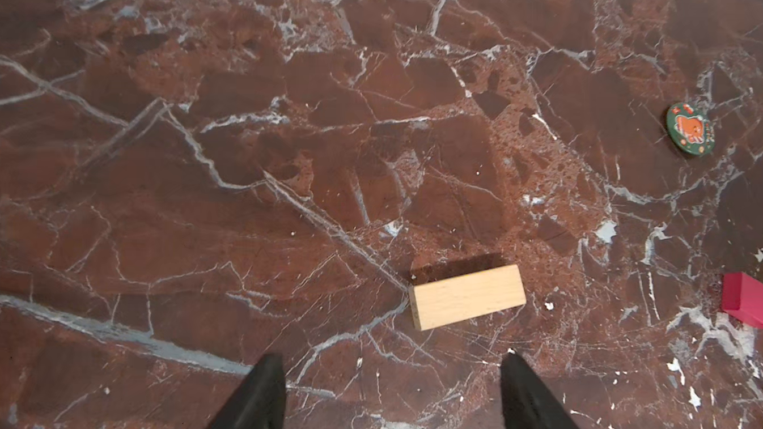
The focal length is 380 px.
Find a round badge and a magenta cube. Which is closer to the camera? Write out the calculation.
Round badge: at (689, 127), depth ≈ 34.7 cm
Magenta cube: at (745, 294), depth ≈ 29.8 cm
Compare the depths: 29.8 < 34.7
Closer: magenta cube
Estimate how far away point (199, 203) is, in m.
0.236
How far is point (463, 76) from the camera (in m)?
0.312
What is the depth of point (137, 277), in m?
0.217
